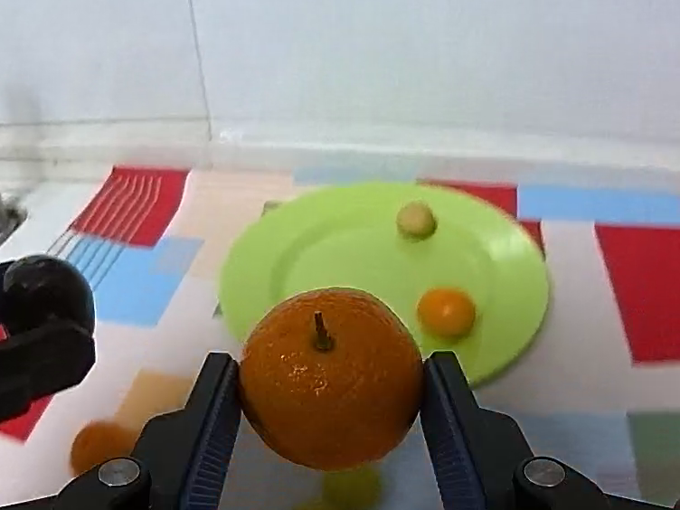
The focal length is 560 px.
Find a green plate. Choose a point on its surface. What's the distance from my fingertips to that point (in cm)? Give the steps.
Where the fingertips would meet: at (334, 370), depth ≈ 12.9 cm
Green plate: at (329, 237), depth ≈ 42.2 cm
Ahead = object depth - fingertip depth = 42.2 - 12.9 = 29.3 cm
Right of the fingertips ≈ -0.1 cm
Down from the fingertips ≈ -2.1 cm
Total distance = √(ahead² + right² + down²) = √(29.3² + (-0.1)² + (-2.1)²) = 29.4 cm
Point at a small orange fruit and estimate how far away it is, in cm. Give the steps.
Position in the image: (445, 311)
Edges: (416, 304), (474, 319)
Span in pixels = √((474 - 416)² + (319 - 304)²) = 60 px
Actual span ≈ 3.6 cm
Distance from the camera = focal length · actual span / span in pixels = 560 · 3.6 / 60 = 33.6 cm
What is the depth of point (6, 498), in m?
0.24
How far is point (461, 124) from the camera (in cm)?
45.2
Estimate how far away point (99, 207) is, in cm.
47.1
